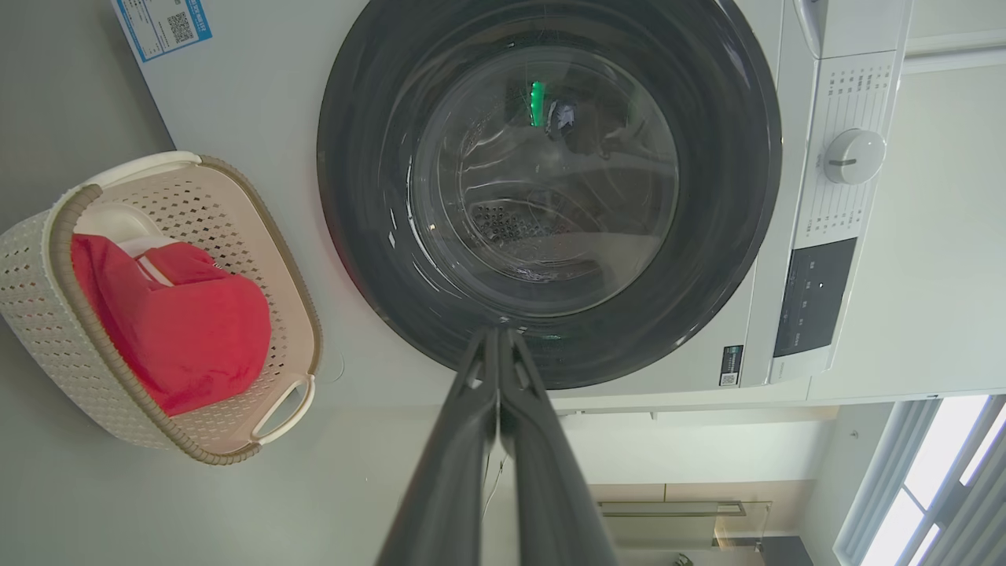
the round dial aperture needed: 0.056 m
the steel drum → the round dial length: 0.384 m
